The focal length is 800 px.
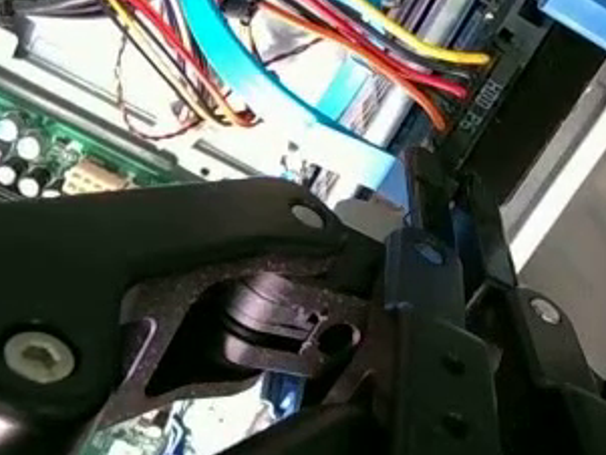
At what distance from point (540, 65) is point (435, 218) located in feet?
0.139

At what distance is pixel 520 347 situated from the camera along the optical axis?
0.113 meters

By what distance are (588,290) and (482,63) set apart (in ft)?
0.449

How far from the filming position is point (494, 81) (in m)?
0.147

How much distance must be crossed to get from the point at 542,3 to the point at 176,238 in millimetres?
86

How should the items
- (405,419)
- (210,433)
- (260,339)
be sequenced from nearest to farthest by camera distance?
(405,419)
(260,339)
(210,433)

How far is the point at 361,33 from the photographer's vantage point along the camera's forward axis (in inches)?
5.98

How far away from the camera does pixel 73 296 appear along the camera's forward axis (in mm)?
80

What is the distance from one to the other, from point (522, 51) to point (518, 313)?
5.9 cm

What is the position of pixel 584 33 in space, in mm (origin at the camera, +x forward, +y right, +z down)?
(143, 52, -36)

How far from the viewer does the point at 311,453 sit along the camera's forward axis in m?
0.082

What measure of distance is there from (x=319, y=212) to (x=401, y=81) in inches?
1.94

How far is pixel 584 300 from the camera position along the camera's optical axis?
26.0cm

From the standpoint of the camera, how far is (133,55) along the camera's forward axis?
307 mm

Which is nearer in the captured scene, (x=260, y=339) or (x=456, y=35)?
(x=260, y=339)

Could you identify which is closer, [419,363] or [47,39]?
[419,363]

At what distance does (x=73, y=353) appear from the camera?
7.4 centimetres

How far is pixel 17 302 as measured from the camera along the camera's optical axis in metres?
0.076

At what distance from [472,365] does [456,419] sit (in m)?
0.011

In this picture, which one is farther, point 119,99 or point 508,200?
point 119,99

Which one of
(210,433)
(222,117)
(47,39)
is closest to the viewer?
(222,117)

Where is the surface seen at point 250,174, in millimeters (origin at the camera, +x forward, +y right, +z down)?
(321, -20, -21)

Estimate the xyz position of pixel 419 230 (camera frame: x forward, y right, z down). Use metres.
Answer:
(0.127, 0.019, 0.001)
